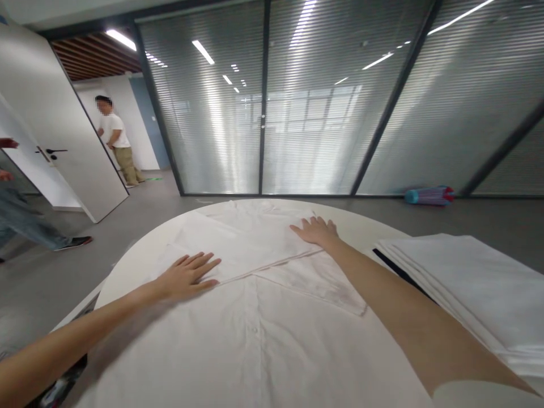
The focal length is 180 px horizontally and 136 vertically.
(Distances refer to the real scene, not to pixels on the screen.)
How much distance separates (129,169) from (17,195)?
173.3 centimetres

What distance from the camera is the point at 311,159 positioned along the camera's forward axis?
23.700ft

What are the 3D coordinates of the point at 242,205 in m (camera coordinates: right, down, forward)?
(-0.121, 0.010, 0.724)

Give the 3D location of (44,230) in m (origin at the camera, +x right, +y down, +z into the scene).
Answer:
(-1.901, 0.307, 1.081)

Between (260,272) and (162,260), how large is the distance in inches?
10.11

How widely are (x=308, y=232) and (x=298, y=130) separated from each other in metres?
7.282

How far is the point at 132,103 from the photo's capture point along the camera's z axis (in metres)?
2.529

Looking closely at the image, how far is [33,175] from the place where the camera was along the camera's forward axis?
1.425 metres

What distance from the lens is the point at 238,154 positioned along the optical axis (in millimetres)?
5202

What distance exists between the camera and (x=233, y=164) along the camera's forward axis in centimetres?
490.9

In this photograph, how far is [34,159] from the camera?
3.861 feet

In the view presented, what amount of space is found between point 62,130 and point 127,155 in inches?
51.23

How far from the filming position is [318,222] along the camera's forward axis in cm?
61.7

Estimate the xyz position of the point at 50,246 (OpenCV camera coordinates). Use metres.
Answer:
(-1.917, 0.504, 1.127)

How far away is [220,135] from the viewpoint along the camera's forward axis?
353.2cm

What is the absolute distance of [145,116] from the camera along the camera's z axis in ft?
8.714

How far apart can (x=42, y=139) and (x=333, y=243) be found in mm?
2276
